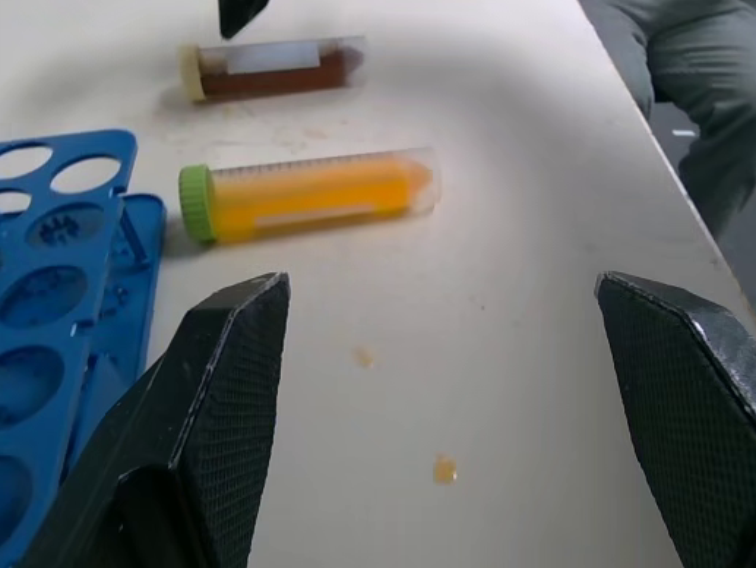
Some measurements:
The width across the yellow tube located at x=242, y=204 works out to 3.1 centimeters.
The green cap located at x=196, y=188 lies at roughly 24.7 centimeters from the camera.
Physically, the yellow tube located at x=242, y=204 is about 12.0 centimeters in length.
